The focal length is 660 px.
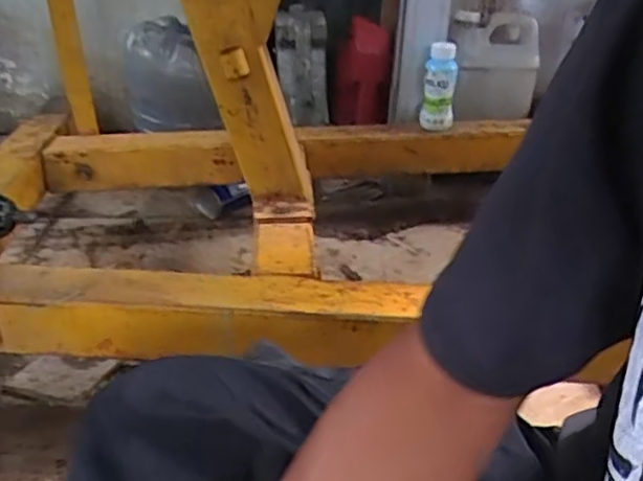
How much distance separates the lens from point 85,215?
1.212 metres

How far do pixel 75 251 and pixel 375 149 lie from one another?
1.694 ft

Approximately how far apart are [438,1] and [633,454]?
3.121 feet

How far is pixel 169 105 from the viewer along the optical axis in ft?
4.030

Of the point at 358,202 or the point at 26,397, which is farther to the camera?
the point at 358,202

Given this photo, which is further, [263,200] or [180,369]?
[263,200]

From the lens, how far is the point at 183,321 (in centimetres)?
67.1

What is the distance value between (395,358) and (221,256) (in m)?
0.749

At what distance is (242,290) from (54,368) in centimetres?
29.6

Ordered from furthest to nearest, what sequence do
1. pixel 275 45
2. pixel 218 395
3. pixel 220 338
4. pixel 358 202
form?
1. pixel 358 202
2. pixel 275 45
3. pixel 220 338
4. pixel 218 395

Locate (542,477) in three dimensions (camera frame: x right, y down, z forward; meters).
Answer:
(0.156, 0.167, 0.466)

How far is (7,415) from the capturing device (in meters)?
0.761

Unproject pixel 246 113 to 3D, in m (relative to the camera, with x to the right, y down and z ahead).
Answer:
(-0.090, -0.153, 0.797)

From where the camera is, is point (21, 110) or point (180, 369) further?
point (21, 110)

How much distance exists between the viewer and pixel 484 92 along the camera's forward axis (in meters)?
1.177

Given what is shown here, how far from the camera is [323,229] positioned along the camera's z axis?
1.153m

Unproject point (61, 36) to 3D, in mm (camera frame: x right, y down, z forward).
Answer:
(-342, -269, 872)

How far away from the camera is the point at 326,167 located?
109.3cm

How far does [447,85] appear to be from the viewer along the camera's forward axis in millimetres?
1081

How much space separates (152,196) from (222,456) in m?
0.839

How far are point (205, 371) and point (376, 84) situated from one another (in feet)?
2.895

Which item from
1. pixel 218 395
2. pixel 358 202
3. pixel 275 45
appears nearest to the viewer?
pixel 218 395

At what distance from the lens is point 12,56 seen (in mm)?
1331
